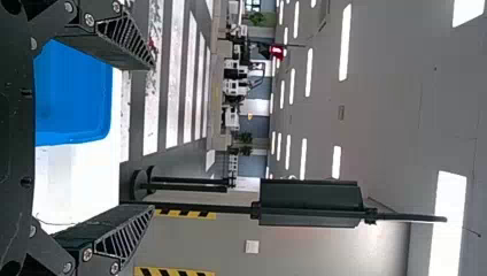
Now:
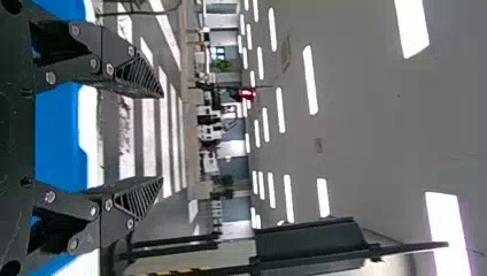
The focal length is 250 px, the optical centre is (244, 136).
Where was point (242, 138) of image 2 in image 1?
[267, 98]
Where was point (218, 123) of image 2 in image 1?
[244, 79]
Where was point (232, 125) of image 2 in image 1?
[258, 83]
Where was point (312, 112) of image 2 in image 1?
[341, 77]
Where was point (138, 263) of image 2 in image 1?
[156, 194]
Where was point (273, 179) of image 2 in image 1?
[291, 142]
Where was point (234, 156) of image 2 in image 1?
[256, 115]
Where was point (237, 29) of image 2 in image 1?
out of view
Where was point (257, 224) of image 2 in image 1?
hidden
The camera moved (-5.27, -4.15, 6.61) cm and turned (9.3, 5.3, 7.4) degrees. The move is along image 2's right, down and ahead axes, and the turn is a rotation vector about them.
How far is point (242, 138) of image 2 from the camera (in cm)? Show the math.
Match in image 1: (267, 98)
Lens distortion: small
With the camera's turn undone = (267, 98) rotated by (-9.3, -5.3, -7.4) degrees = (241, 138)
Disparity in x = 241 − 242 = -1 px, too small to triangulate
Depth ≈ 865.7 cm
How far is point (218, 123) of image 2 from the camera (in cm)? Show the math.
Match in image 1: (244, 79)
Lens distortion: small
With the camera's turn undone = (244, 79) rotated by (-9.3, -5.3, -7.4) degrees = (216, 122)
Disparity in x = 216 − 218 = -2 px, too small to triangulate
Depth ≈ 787.8 cm
